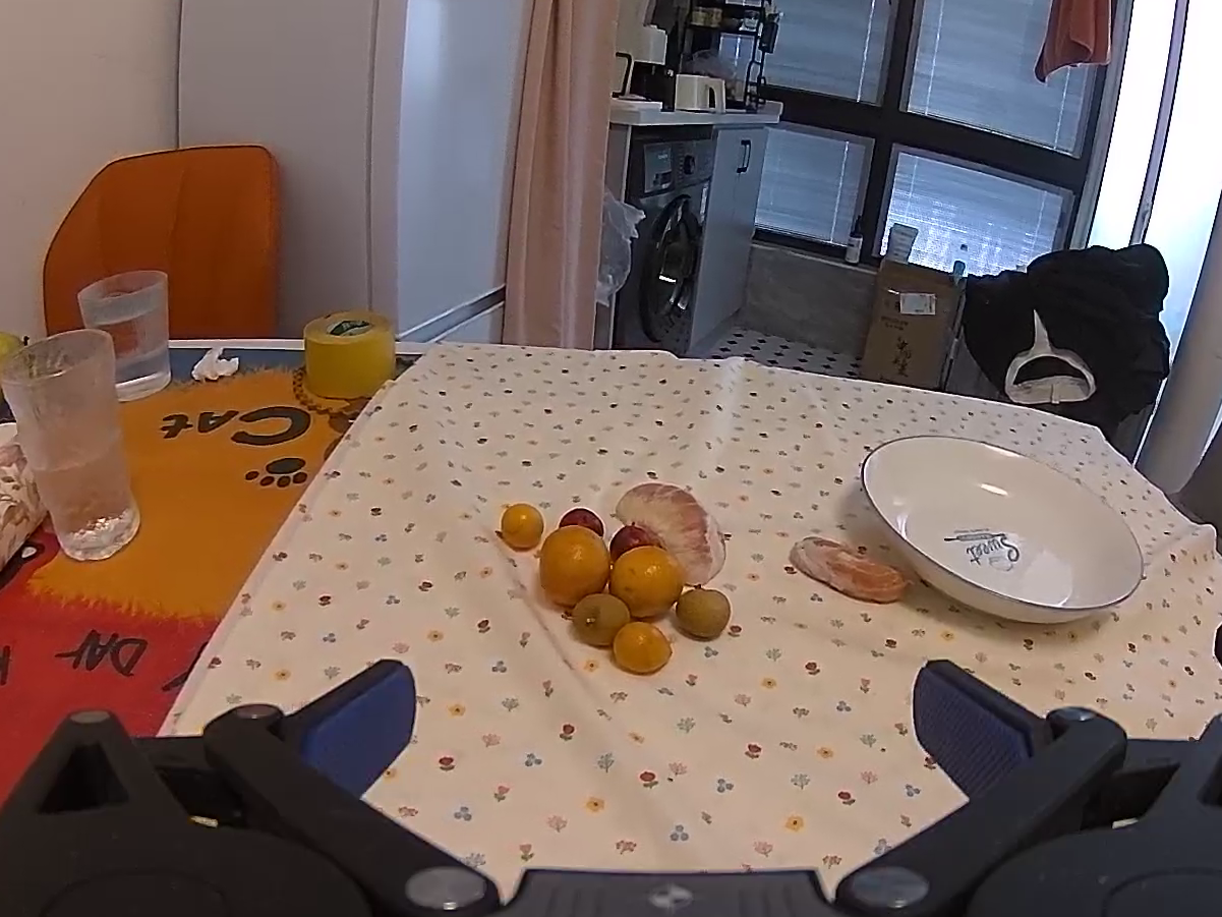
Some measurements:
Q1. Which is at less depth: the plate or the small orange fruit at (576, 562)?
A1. the small orange fruit

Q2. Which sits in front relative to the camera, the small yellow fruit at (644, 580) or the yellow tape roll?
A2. the small yellow fruit

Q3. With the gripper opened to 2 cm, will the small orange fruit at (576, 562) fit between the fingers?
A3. nope

